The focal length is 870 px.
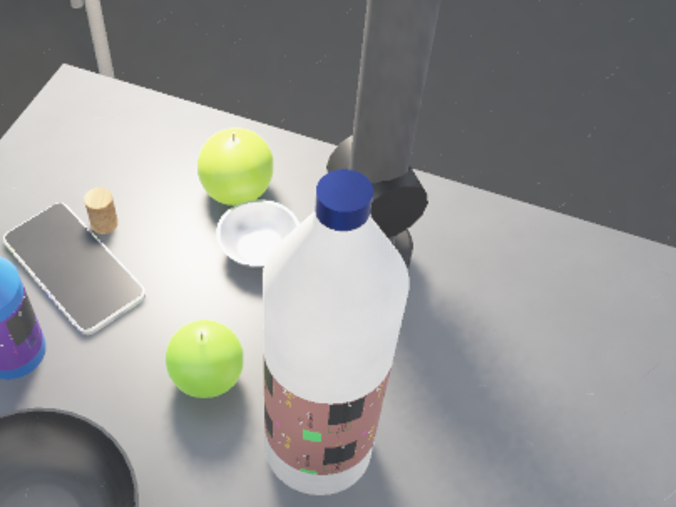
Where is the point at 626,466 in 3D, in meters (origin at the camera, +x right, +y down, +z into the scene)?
(0.229, 0.171, 0.723)

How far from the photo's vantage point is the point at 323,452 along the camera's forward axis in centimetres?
62.4

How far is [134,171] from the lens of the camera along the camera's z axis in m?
0.892

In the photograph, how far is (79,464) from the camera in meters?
0.675

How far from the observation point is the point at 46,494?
2.181 ft

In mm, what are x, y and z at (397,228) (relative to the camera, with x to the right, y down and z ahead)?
(48, -20, 749)

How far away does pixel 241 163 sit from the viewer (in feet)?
2.690

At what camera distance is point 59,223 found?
0.834 metres

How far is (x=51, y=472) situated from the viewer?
67.6 cm

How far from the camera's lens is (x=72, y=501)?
66.3 cm

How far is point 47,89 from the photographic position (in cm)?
96.1

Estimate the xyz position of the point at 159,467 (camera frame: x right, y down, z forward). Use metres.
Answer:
(-0.145, 0.176, 0.691)
